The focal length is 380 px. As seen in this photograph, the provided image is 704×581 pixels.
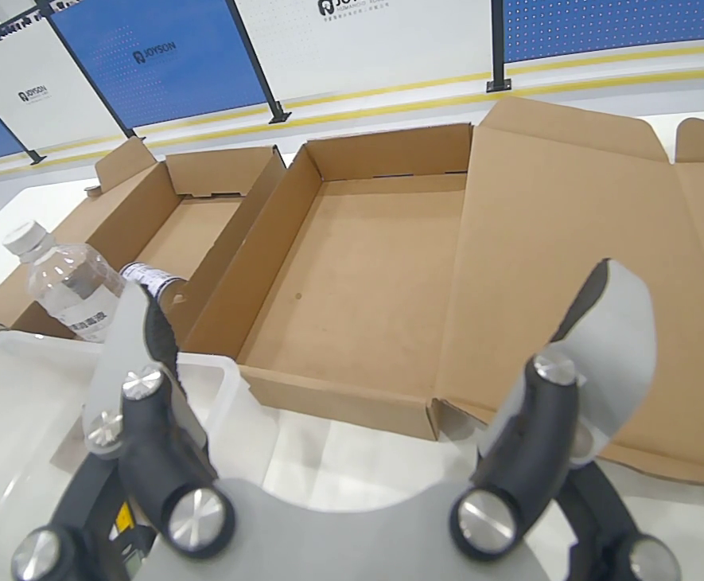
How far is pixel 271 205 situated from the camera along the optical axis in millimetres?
426

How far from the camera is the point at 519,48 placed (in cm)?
194.5

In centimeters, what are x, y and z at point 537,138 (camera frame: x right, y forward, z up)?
(19.4, 38.5, 15.7)

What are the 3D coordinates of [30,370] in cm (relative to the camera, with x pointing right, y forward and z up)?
(-32.9, 38.1, -8.3)

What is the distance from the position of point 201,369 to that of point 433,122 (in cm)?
209.2

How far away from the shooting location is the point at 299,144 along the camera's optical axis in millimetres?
2321

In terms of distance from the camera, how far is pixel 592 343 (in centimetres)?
8.3

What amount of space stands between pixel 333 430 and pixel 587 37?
2412 millimetres

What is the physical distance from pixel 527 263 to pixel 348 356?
0.554ft

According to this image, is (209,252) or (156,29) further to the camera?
(156,29)

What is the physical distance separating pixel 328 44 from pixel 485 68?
93.9 cm

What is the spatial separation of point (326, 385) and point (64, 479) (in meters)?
0.291

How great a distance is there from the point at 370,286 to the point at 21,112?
4.570 meters

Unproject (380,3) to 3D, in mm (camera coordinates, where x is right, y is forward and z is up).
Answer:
(160, 1941, 1555)

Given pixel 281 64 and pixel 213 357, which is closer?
pixel 213 357

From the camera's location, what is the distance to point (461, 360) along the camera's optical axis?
249 mm

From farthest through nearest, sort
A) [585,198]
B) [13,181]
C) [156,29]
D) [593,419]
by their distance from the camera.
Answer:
1. [13,181]
2. [156,29]
3. [585,198]
4. [593,419]

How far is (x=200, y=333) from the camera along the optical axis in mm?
339

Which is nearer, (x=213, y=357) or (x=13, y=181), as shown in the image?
(x=213, y=357)

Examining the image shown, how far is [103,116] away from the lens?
10.224 ft

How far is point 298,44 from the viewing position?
2.239m

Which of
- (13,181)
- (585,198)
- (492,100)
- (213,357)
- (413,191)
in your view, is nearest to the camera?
(213,357)

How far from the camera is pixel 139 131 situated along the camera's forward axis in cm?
319.9
